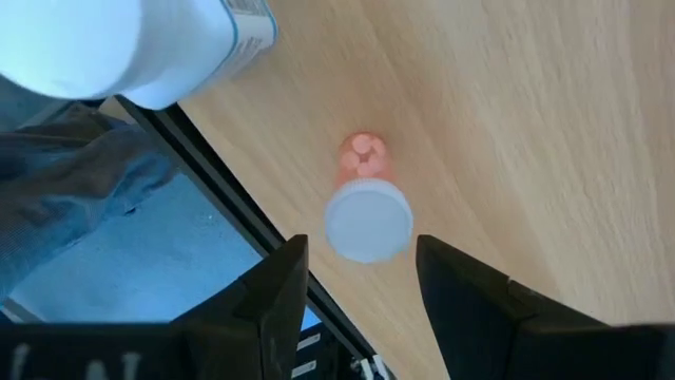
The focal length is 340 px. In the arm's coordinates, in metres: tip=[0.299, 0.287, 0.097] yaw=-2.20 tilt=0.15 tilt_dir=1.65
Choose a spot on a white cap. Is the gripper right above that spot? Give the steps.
White cap: at (369, 212)
Going straight down, the gripper lands at: (370, 248)
Gap right in the picture: about -0.001 m
Gap up in the picture: about 0.015 m
Picture right, in the arm's axes = (cos(yaw), sin(yaw)) = (cos(-2.20), sin(-2.20)) = (-0.589, -0.808)
Picture up, in the arm's axes = (-sin(yaw), cos(yaw)) = (0.808, -0.589)
Move = gap right * picture right + gap up * picture up = -0.001 * (-0.589, -0.808) + 0.015 * (0.808, -0.589) = (0.013, -0.008) m
Goal = tip + move = (0.299, 0.287) + (0.013, -0.008) = (0.312, 0.279) m
Length of the move = sqrt(0.013^2 + (-0.008)^2) = 0.015 m
Lined up (within 0.02 m)? 0.015 < 0.02, so yes
